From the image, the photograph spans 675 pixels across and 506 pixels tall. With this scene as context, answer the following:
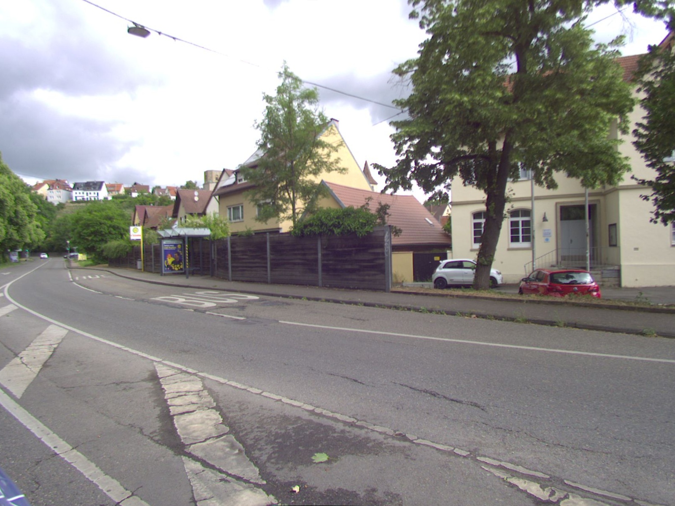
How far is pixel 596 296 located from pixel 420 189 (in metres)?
7.31

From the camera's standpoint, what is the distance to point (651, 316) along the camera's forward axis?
8.19 meters

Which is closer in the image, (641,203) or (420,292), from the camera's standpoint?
(420,292)

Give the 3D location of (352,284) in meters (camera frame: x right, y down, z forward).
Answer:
(0.49, 1.03, 14.38)

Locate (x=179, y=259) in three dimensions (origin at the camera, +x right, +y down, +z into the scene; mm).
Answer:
(-9995, 383, 26095)

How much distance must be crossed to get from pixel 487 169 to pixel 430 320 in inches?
305

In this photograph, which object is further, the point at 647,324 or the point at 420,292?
the point at 420,292

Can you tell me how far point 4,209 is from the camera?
159 ft

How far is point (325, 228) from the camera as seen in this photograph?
48.7 ft

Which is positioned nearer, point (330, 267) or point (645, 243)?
point (330, 267)

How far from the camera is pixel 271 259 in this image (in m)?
17.3

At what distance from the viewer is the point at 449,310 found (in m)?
9.75

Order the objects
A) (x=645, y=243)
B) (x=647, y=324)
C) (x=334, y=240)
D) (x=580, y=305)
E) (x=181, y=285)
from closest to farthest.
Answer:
(x=647, y=324), (x=580, y=305), (x=334, y=240), (x=181, y=285), (x=645, y=243)

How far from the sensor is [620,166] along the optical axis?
42.0 feet

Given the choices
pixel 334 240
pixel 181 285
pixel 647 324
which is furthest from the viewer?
pixel 181 285

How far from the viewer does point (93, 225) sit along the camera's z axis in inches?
1799

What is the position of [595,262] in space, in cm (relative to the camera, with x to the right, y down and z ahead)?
(1341, 45, 2272)

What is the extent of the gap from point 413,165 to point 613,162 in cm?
600

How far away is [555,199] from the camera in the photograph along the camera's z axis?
924 inches

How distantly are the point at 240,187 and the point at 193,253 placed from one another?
454 inches

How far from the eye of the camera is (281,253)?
16.9 m

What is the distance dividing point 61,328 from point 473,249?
21272 mm

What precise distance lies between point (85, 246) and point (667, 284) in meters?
51.8
